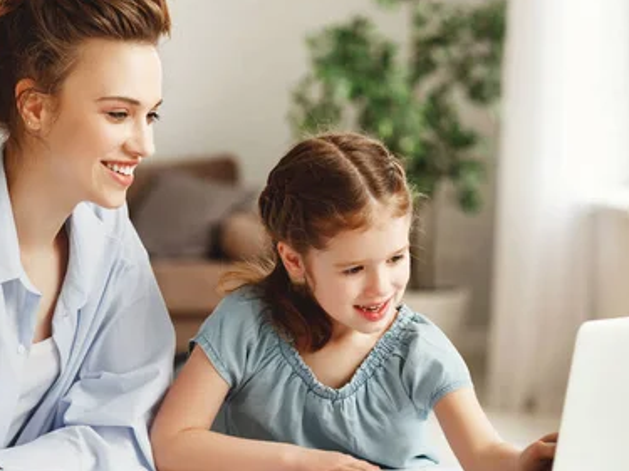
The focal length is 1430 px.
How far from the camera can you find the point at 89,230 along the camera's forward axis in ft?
5.41

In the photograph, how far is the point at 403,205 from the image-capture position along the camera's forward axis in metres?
1.63

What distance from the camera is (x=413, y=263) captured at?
5468 mm

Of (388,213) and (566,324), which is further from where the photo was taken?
(566,324)

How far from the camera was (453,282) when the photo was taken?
6025 mm

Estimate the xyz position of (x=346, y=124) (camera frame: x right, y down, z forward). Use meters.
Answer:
(0.13, -0.45, 5.78)

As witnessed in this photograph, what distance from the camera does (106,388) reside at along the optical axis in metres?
1.59

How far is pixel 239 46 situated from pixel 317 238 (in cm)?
435

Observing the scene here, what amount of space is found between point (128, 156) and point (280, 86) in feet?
14.6

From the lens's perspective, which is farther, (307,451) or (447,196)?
(447,196)

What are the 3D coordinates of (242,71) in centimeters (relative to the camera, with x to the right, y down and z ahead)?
(-30, -68, 592)

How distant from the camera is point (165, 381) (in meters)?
1.63

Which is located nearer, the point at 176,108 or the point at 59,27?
the point at 59,27

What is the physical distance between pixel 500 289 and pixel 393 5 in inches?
44.6

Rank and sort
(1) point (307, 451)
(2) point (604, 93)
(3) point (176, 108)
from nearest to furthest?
(1) point (307, 451) < (2) point (604, 93) < (3) point (176, 108)

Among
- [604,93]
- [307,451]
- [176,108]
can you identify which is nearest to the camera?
[307,451]

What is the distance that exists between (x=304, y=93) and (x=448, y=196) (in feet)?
2.59

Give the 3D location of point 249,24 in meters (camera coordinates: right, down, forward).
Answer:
(-0.27, -0.87, 5.89)

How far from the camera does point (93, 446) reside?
152 cm

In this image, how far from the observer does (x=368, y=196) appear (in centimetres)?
161

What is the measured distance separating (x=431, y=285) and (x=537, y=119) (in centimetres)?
96

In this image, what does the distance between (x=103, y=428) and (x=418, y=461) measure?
362 mm

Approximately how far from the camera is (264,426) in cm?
166
